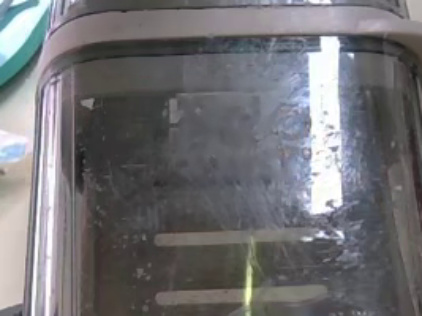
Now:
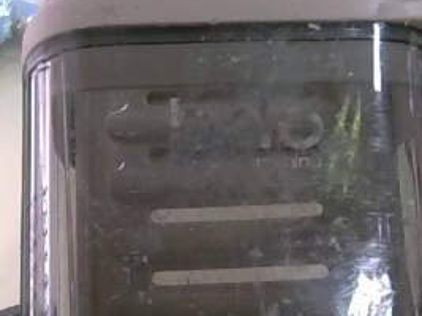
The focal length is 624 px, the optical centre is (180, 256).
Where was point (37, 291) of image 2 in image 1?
moved
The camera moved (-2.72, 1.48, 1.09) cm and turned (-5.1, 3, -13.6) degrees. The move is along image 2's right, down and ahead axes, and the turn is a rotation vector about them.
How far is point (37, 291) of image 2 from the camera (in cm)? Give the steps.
In image 1: it moved, so can't triangulate
Depth ≈ 9.1 cm
